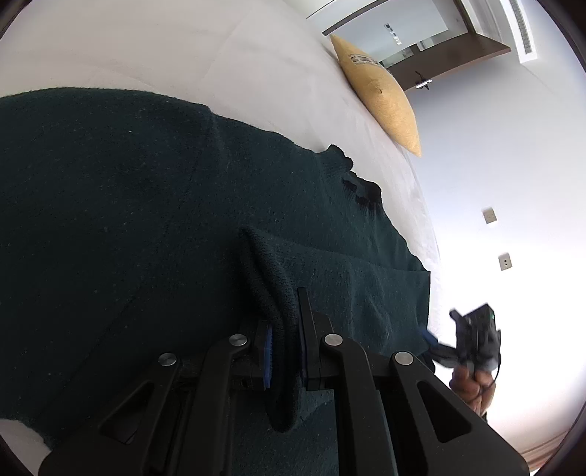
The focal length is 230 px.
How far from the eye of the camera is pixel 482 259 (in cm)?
120.6

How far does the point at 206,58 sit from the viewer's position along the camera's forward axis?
173 millimetres

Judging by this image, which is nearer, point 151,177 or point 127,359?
point 127,359

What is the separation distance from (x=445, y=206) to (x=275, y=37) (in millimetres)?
1629

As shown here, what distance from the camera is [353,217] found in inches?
9.80

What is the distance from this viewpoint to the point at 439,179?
4.896ft

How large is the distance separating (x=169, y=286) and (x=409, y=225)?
0.546 meters

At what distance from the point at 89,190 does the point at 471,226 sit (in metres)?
1.829

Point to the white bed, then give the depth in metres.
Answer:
(179,51), 0.148 metres

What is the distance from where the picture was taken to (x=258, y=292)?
110mm

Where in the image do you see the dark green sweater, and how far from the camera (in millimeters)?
(123, 219), 89 millimeters

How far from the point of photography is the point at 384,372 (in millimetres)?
70

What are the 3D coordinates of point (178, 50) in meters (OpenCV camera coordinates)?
(-0.108, -0.181, 0.147)

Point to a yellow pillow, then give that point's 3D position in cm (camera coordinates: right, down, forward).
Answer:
(381, 96), at (24.0, -37.8, 50.6)

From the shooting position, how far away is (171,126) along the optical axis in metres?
0.113

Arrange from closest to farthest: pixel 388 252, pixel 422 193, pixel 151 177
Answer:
pixel 151 177, pixel 388 252, pixel 422 193

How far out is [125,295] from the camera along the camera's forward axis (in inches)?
3.31

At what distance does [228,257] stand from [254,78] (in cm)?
21.9

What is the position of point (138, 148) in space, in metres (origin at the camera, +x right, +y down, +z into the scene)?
(-0.082, -0.048, 0.097)

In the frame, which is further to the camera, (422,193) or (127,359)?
(422,193)
